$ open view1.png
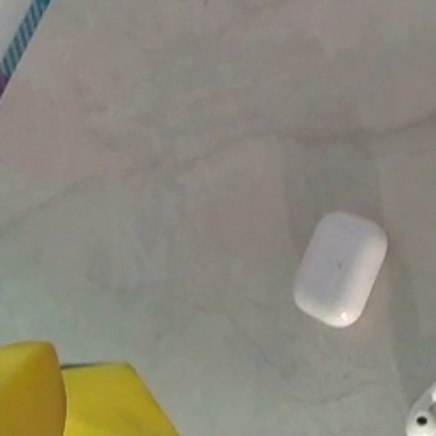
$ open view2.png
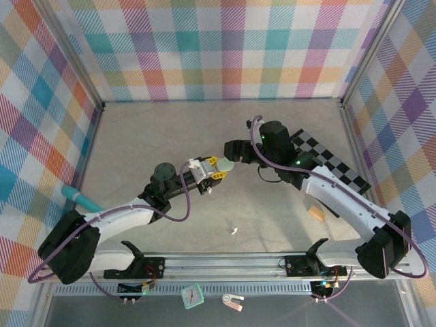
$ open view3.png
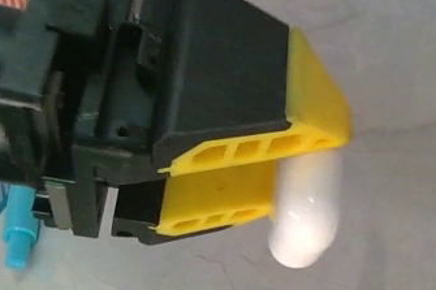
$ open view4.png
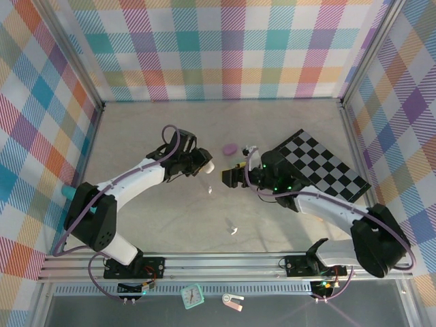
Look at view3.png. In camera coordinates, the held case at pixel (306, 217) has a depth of 0.164 meters.
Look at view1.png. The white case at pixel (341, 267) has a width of 0.041 meters.
